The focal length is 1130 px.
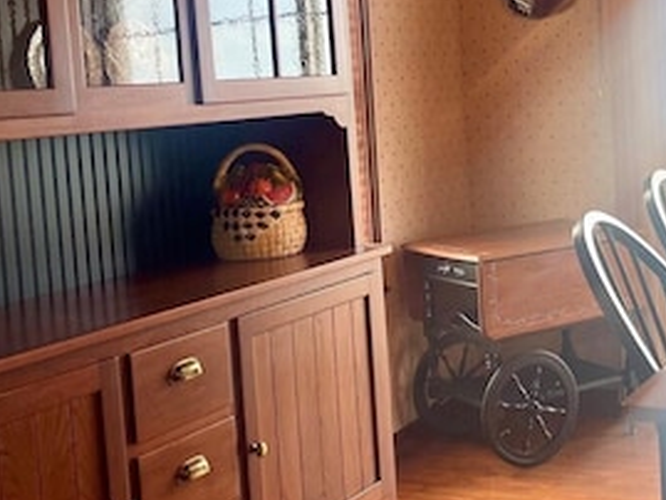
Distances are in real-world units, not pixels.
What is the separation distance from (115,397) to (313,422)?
2.00 ft

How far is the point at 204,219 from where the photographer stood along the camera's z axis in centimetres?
296

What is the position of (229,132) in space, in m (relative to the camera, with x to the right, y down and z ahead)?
(-0.27, -0.31, 3.00)

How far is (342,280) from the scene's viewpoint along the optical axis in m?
2.76

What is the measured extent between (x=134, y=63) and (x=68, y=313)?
1.67 feet

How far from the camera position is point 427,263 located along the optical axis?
3836 mm

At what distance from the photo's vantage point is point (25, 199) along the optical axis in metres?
2.52

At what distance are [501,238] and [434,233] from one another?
1.17 ft

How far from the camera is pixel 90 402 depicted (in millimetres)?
2150

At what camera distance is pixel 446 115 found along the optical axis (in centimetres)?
427

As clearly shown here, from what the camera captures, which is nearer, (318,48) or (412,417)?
(318,48)

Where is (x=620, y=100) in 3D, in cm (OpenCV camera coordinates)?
(104, -54, 399)

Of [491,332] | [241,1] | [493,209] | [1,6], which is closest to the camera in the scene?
[1,6]

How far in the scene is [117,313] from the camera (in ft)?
7.50

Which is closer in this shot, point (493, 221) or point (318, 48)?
point (318, 48)

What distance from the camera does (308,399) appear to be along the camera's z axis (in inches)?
104

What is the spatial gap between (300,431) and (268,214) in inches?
20.7

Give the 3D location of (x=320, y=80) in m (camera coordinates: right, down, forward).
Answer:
(-0.03, -0.41, 2.77)

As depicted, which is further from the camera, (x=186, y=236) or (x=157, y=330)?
(x=186, y=236)

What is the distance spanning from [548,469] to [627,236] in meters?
1.52

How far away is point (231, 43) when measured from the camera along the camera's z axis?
2.53 metres

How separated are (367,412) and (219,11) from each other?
104 centimetres

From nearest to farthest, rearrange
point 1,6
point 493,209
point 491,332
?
point 1,6 < point 491,332 < point 493,209
